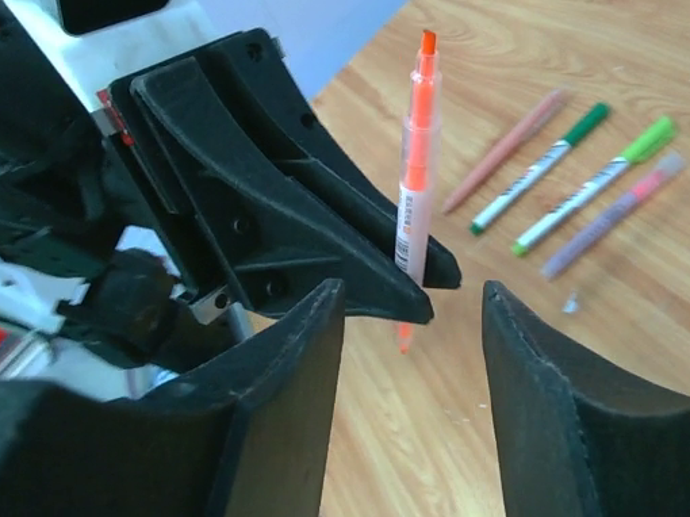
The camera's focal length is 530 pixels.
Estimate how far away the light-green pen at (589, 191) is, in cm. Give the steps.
Physical size ≈ 13.9 cm
Edges: (517, 253), (672, 123)
Size in the image = √((672 - 517)² + (253 - 123)²) = 202 px
Distance from the camera = focal length × physical size / size in the image = 530 × 13.9 / 202 = 36.5 cm
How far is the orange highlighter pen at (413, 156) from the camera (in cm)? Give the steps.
Physical size ≈ 1.0 cm
Edges: (401, 155), (437, 158)
Size in the image = √((437 - 401)² + (158 - 155)²) = 36 px
Distance from the camera = focal length × physical size / size in the image = 530 × 1.0 / 36 = 14.7 cm
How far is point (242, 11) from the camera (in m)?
0.655
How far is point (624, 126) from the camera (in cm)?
39.1
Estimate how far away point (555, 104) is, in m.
0.434
